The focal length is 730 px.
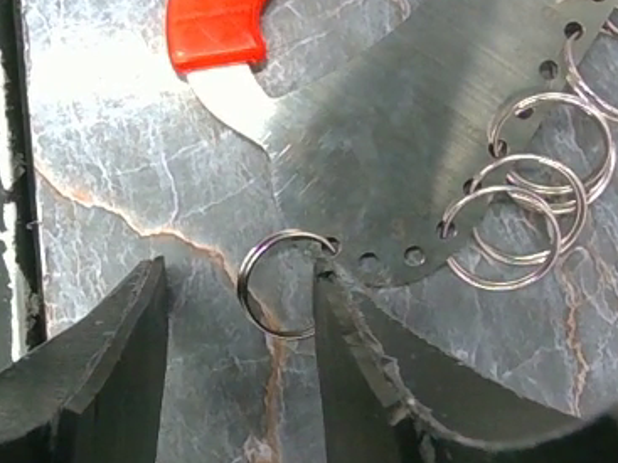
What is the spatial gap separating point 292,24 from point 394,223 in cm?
4.8

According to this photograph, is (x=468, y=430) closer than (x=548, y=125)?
Yes

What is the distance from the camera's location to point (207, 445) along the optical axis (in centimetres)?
15.5

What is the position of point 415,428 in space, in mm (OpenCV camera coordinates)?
(10, 18, 70)

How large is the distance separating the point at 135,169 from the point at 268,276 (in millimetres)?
36

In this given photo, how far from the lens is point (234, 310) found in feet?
0.508

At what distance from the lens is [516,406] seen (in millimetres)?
80

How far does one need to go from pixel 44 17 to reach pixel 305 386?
9.7 centimetres

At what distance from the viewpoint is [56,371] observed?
0.088 metres

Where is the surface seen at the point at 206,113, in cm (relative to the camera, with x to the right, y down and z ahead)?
(-2.2, -2.5, 15.4)

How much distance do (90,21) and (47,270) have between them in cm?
5.4

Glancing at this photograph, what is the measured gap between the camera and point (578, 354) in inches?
6.35

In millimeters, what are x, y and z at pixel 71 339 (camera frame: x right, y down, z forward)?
(-33, 15, 100)

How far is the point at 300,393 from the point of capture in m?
0.156

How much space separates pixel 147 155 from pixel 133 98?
1.3 centimetres

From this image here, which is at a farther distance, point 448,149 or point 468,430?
point 448,149

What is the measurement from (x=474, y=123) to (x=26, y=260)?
100 millimetres

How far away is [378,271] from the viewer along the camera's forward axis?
0.157 m

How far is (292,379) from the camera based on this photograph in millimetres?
156

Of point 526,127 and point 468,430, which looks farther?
point 526,127

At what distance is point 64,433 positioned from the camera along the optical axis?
0.067 m
